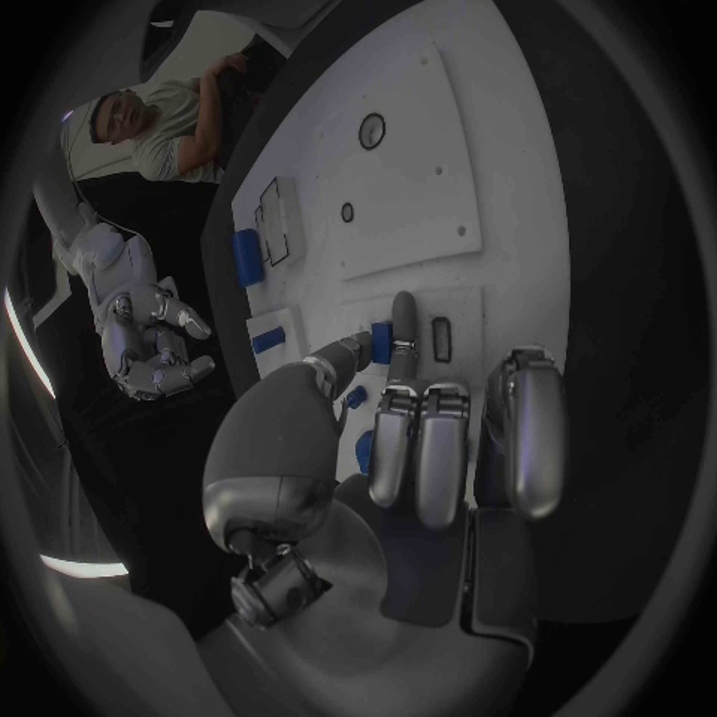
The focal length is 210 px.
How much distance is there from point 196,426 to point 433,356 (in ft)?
5.326

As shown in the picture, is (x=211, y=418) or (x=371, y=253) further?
(x=211, y=418)

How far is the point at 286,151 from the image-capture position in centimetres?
16.5

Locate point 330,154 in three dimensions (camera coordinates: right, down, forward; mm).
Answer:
(-25, -131, 129)

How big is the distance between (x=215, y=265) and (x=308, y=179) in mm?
402

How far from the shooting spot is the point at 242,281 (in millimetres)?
234

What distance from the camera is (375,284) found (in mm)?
151

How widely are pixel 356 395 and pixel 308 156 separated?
0.622ft

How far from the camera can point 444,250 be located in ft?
0.345

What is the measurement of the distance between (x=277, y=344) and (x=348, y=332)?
4.24 inches

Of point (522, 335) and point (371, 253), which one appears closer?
point (522, 335)

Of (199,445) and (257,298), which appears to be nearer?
(257,298)

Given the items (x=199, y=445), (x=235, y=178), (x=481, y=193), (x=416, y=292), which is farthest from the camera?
(x=199, y=445)

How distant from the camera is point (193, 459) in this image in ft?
3.526

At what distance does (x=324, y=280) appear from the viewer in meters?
0.183

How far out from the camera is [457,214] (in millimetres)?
94

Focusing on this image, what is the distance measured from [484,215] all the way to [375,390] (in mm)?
141

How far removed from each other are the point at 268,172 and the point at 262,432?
257mm

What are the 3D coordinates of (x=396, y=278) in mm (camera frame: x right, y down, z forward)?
(25, -46, 139)

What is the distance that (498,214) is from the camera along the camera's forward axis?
0.086 m

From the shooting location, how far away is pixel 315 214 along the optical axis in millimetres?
166

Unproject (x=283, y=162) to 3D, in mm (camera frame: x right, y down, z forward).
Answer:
(-86, -173, 172)

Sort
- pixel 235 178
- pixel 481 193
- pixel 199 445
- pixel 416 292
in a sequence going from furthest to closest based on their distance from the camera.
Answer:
pixel 199 445 > pixel 235 178 > pixel 416 292 > pixel 481 193
